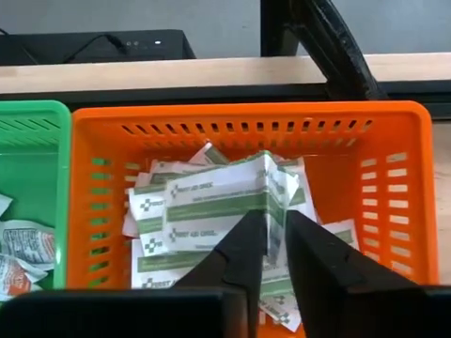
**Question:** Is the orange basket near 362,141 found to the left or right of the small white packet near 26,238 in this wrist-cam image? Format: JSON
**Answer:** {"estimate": "right"}

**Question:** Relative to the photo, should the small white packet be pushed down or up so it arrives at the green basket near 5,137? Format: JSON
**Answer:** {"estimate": "up"}

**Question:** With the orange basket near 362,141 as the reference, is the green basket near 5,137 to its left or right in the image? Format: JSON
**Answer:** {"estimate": "left"}

